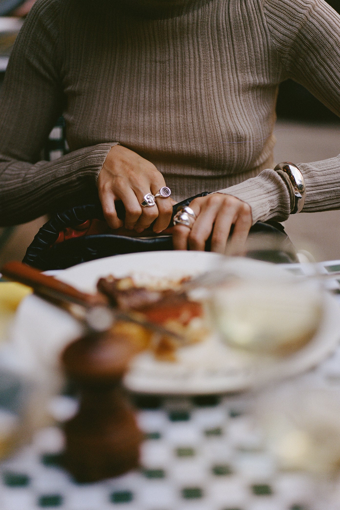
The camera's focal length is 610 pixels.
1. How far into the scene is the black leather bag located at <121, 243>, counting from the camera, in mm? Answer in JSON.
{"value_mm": 699}
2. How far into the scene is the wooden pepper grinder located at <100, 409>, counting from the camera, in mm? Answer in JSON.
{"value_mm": 414}
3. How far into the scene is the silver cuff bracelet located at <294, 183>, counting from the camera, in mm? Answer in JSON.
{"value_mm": 824}
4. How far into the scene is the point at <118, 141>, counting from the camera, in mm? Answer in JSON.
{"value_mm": 880}
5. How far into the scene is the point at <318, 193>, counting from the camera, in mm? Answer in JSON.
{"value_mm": 855}
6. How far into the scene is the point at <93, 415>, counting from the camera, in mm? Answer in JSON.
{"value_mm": 414}
